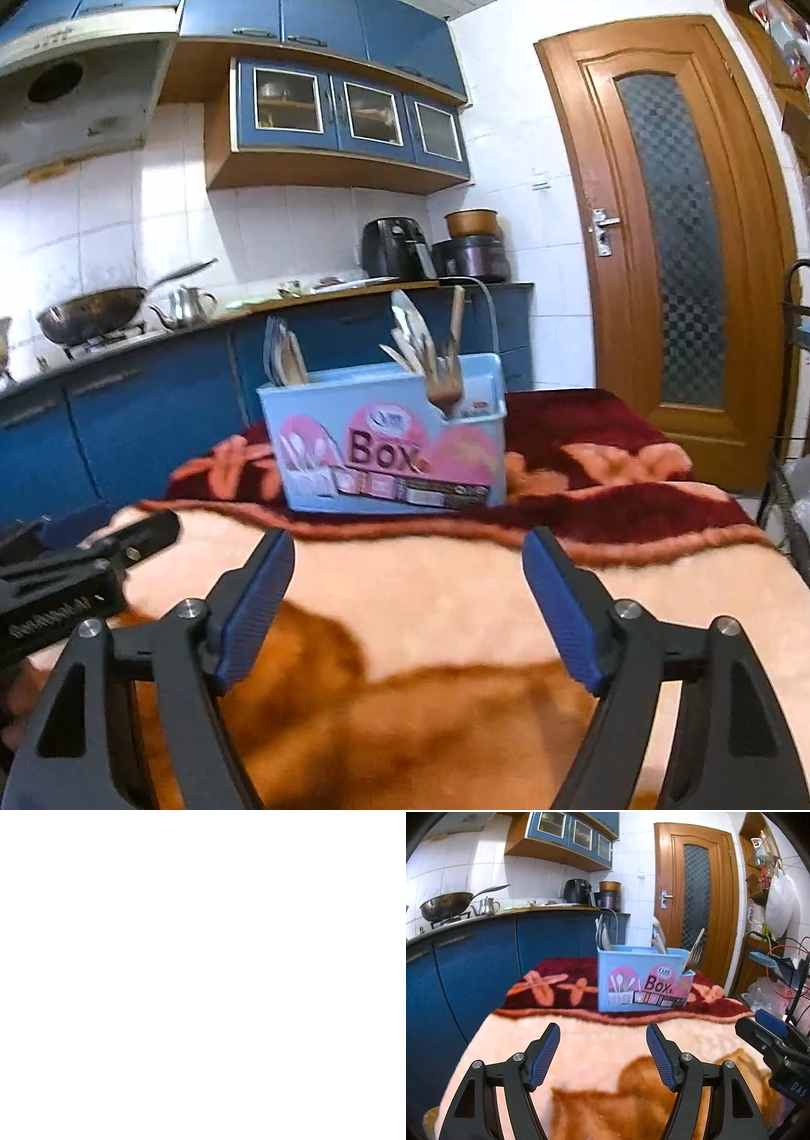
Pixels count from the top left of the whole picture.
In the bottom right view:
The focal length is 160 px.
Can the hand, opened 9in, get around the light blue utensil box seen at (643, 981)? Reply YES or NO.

YES

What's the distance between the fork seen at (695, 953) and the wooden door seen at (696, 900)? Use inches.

around 52.6in

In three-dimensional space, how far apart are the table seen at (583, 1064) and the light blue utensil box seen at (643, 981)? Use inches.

around 6.4in

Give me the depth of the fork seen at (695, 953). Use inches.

around 8.9in

